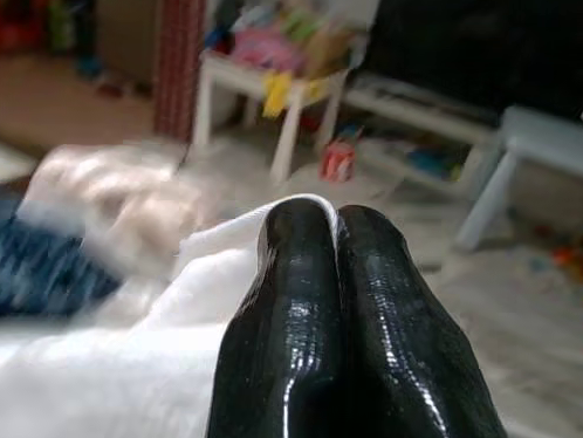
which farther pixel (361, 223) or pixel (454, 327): pixel (361, 223)
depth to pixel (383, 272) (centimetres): 7.0
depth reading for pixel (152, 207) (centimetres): 31.2
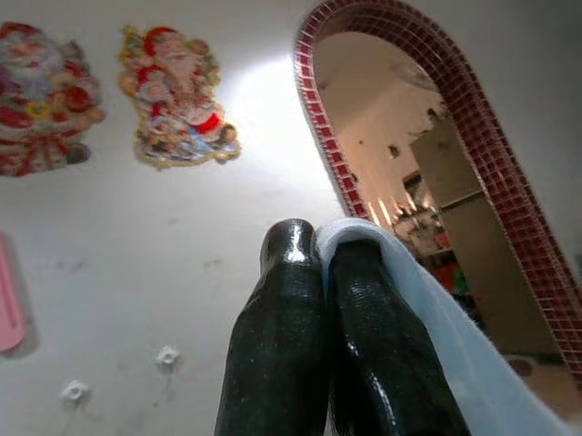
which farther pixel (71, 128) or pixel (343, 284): pixel (71, 128)
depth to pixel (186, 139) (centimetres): 116.1
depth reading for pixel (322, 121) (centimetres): 136.7
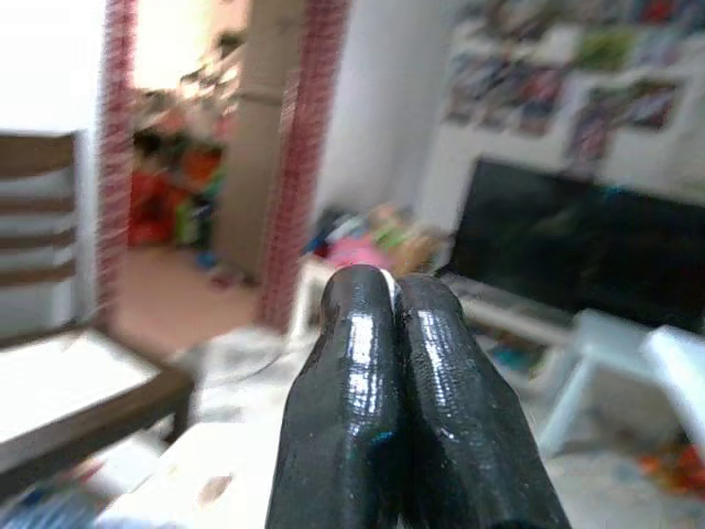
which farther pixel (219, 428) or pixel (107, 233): pixel (107, 233)
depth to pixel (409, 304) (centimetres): 8.2
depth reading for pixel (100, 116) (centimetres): 109.9
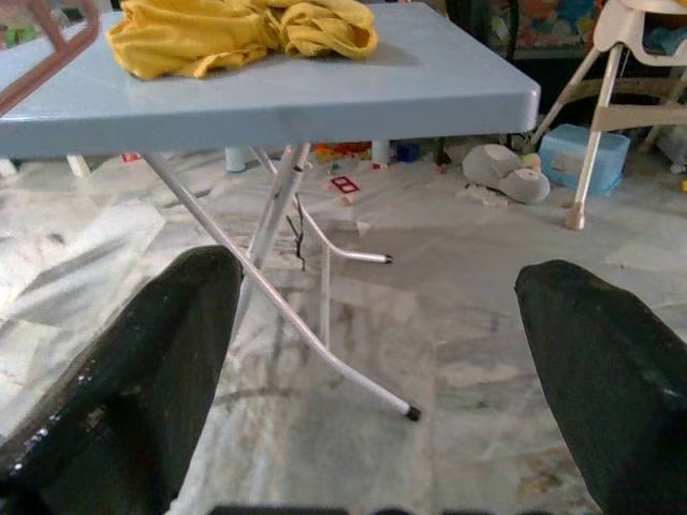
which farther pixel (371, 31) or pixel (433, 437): pixel (433, 437)
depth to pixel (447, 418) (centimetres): 95.6
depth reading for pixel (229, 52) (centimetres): 55.4
